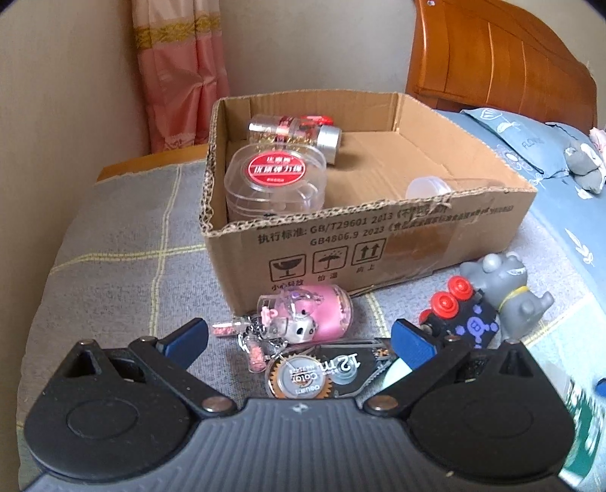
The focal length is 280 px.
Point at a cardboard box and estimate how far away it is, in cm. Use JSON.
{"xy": [371, 238], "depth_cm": 15.6}
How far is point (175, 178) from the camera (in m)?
0.297
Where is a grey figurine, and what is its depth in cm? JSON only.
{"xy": [502, 275], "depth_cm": 16.7}
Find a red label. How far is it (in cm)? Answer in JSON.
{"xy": [274, 168], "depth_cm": 20.2}
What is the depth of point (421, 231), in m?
0.164
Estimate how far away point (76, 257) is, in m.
0.208
